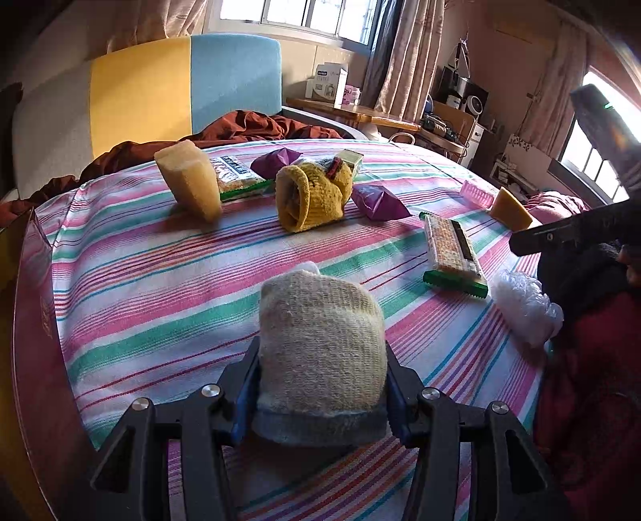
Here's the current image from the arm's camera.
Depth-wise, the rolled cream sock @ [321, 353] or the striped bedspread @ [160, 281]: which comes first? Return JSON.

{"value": "rolled cream sock"}

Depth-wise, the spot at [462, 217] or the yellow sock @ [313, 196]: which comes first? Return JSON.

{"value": "yellow sock @ [313, 196]"}

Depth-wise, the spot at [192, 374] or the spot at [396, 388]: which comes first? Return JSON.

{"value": "spot at [396, 388]"}

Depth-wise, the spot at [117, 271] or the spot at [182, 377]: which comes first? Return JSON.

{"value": "spot at [182, 377]"}

